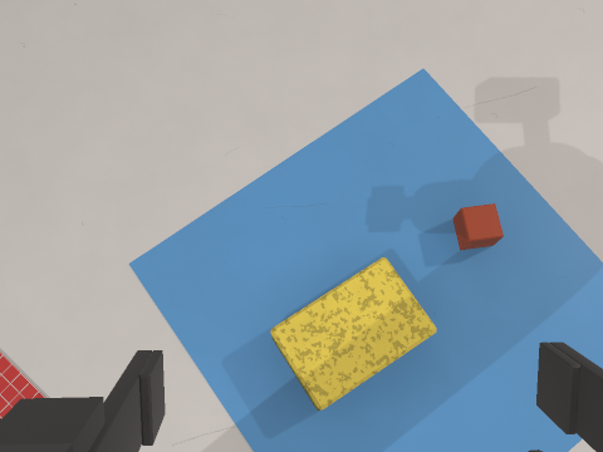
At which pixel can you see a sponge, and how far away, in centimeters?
[352, 333], 35.5 centimeters

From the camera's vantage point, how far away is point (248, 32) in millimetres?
455

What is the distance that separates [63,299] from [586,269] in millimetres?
350

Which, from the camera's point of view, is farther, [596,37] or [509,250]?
[596,37]

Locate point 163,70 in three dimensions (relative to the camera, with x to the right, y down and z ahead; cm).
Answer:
(-10.4, -11.7, 44.3)

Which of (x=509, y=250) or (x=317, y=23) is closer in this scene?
(x=509, y=250)

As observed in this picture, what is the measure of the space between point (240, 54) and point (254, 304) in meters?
0.193

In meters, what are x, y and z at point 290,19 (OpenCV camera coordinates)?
(-0.008, -0.161, 0.459)

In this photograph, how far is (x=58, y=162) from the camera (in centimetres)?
41.8

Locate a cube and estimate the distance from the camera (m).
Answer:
(478, 226), 0.383 m

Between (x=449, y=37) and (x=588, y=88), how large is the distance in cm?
11.1

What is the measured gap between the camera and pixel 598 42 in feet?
1.499

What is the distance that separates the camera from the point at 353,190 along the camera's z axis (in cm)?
41.4

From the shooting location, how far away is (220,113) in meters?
0.432

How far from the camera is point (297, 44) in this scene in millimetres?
452

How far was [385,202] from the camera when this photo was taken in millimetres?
412

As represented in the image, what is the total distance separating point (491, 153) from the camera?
42.5cm

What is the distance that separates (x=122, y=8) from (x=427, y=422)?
37.7 cm
